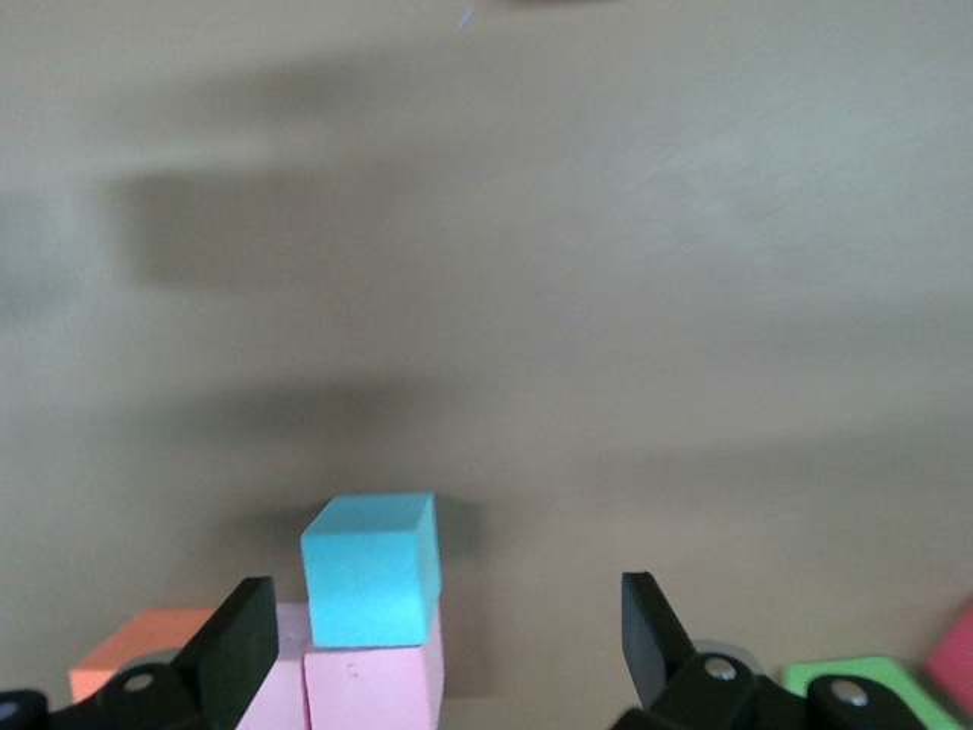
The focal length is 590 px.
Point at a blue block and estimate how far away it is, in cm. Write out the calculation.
Location: (370, 548)
Edges: (368, 494), (374, 646)
Apparent size = sqrt((374 - 368)^2 + (646 - 494)^2) = 152 px
Real size ≈ 8.2 cm
Distance = focal length * real size / apparent size = 590 * 8.2 / 152 = 31.8 cm
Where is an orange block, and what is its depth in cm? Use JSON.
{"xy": [160, 630], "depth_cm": 34.7}
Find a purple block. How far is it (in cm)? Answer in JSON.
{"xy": [359, 688], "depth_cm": 30.4}
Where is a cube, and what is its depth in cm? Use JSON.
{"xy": [950, 660], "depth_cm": 33.2}
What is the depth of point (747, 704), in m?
0.095
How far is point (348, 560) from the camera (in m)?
0.294
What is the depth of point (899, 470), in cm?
33.3
